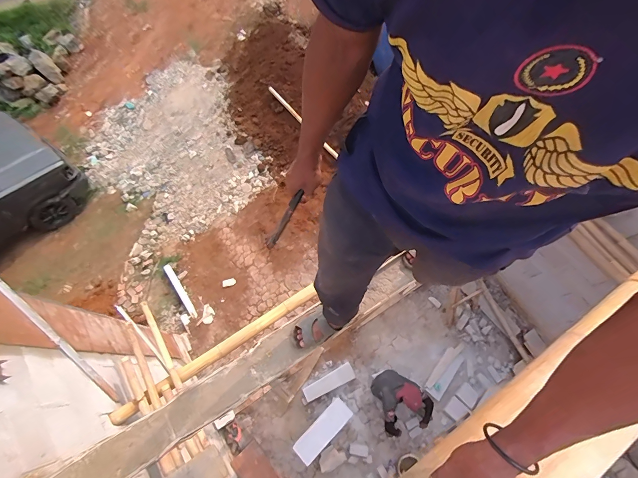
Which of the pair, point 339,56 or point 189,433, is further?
point 189,433

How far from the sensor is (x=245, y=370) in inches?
46.13

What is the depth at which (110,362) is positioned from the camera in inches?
92.51

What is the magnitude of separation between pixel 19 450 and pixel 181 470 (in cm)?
79.5

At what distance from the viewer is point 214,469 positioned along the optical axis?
1.894 m

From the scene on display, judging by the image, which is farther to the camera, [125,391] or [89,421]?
[125,391]

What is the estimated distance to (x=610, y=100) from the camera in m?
0.184

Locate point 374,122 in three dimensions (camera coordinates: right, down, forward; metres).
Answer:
(0.078, -0.164, 0.460)

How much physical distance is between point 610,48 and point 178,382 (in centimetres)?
243.4

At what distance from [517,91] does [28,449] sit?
210.3 cm

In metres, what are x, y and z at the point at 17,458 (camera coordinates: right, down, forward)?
(-1.257, 0.914, 1.363)

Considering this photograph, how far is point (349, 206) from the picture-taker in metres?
0.584

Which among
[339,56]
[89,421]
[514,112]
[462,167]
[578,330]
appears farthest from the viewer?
[89,421]

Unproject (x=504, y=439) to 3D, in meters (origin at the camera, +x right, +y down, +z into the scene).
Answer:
(0.207, 0.224, 0.366)

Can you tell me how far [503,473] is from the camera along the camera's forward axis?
37.4 cm

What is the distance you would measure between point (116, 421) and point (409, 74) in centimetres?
257.6

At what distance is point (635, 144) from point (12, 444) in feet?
6.859

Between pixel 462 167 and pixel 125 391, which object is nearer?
pixel 462 167

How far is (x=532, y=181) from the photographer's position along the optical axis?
0.237 metres

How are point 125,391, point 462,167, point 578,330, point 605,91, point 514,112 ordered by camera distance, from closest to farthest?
point 605,91 → point 514,112 → point 462,167 → point 578,330 → point 125,391

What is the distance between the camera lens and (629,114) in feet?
0.591

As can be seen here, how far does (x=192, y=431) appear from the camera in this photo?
110.7cm

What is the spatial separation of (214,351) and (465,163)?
231.0 centimetres
